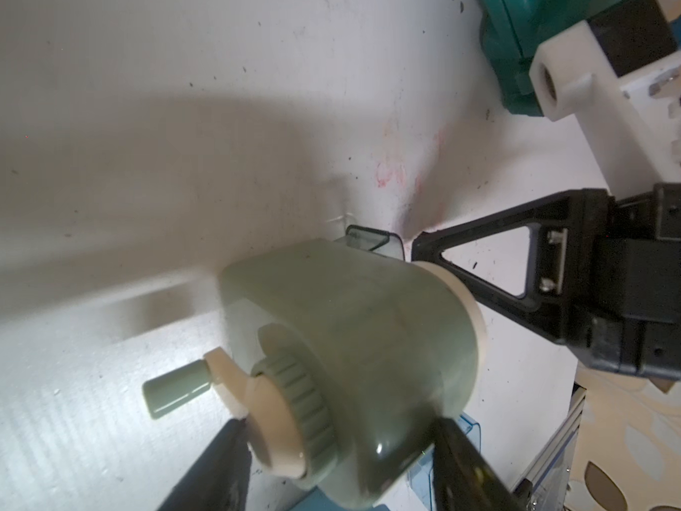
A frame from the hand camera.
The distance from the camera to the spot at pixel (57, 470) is 11.6 centimetres.
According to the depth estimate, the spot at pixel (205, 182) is 12.1 centimetres from the camera.
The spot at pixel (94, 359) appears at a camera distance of 11.4 centimetres.
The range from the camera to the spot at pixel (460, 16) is 18.3 centimetres.
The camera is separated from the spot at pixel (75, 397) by 11.4 centimetres.
